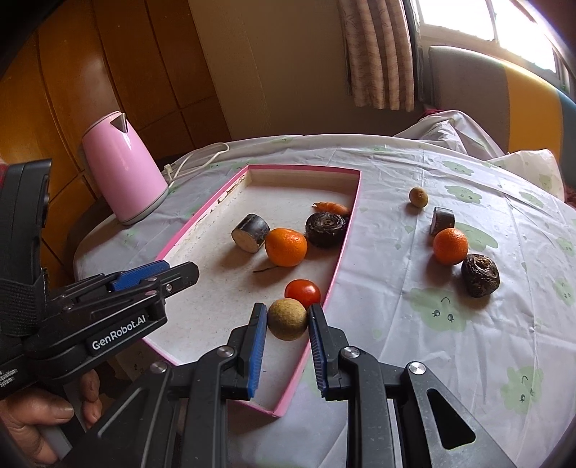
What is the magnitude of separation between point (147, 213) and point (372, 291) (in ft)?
1.431

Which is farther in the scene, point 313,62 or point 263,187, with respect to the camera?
point 313,62

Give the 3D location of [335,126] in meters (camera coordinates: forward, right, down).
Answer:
(1.169, 0.298, -0.755)

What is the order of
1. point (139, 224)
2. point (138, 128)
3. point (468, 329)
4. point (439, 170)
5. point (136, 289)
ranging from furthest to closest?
point (138, 128) > point (139, 224) > point (439, 170) > point (468, 329) > point (136, 289)

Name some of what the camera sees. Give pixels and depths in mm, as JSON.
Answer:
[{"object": "round tan fruit", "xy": [287, 320], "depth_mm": 113}]

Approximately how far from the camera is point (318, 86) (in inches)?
40.16

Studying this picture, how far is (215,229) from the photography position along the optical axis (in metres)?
0.285

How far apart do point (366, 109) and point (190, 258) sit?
1.195 metres

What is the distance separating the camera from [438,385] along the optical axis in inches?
2.11

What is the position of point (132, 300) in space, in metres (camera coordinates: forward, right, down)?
(0.089, -0.076, 0.025)

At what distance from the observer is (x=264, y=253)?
0.783ft

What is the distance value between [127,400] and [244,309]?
0.149 metres

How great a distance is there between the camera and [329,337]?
0.089 metres

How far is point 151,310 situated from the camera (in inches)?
3.72

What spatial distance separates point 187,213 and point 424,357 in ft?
1.237

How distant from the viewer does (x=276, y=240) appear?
203 millimetres

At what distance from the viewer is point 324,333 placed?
0.092 m

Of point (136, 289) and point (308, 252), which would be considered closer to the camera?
point (136, 289)
